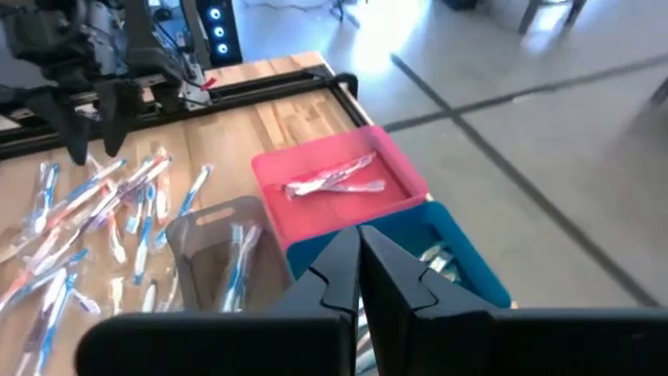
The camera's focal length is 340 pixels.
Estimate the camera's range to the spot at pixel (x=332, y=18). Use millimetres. 2996 millimetres
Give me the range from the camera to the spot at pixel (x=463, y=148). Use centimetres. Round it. 192 centimetres
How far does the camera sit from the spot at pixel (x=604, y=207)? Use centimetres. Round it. 167 centimetres
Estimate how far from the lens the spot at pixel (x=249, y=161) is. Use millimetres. 664 millimetres
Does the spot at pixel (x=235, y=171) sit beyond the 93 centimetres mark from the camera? no
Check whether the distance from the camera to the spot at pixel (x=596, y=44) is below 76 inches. no
